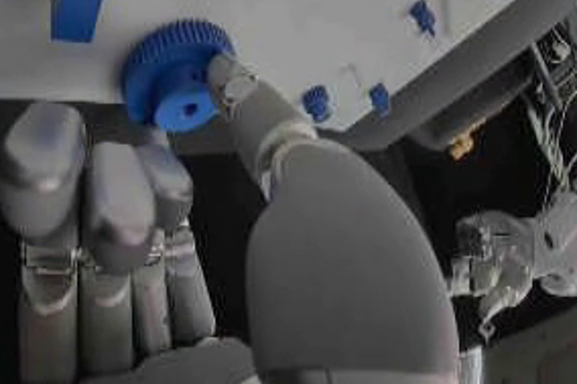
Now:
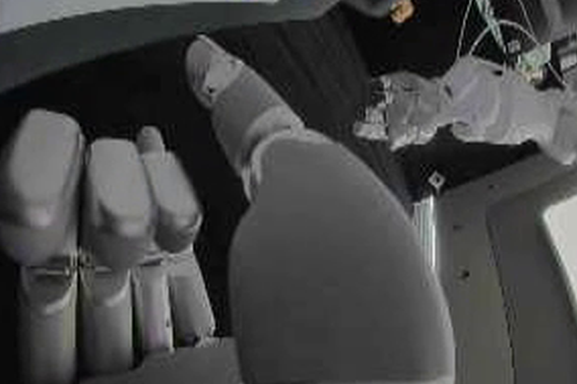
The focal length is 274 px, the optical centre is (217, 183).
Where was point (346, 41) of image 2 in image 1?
[404, 174]
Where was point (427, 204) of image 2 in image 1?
[475, 355]
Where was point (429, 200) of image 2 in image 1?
[477, 351]
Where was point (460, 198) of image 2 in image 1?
[510, 349]
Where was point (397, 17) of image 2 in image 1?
[456, 152]
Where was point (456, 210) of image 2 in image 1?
[505, 363]
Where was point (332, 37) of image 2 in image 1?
[390, 169]
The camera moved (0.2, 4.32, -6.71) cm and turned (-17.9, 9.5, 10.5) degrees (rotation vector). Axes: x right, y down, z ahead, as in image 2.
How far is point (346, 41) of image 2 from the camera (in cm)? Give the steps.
Same point in image 1: (404, 174)
Lens distortion: too large to triangulate
Estimated depth ~ 192.8 cm
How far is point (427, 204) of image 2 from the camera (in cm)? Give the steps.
Same point in image 1: (475, 355)
Lens distortion: too large to triangulate
Estimated depth ~ 215.1 cm
